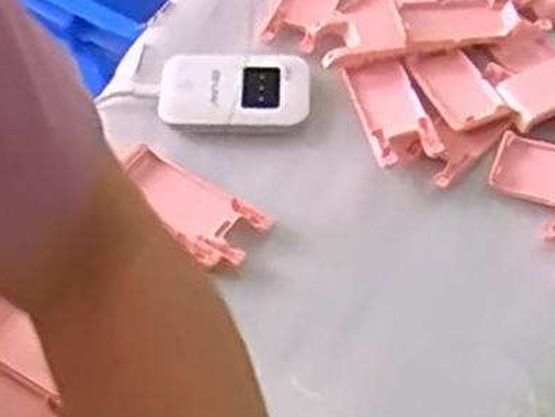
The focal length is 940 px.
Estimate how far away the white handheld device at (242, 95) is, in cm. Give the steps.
Edges: (159, 90), (309, 91)
Actual size ≈ 9.9 cm
Size in pixels = √((309 − 159)² + (91 − 90)²) = 150 px
Distance from the camera = focal length × actual size / size in pixels = 940 × 9.9 / 150 = 62.0 cm
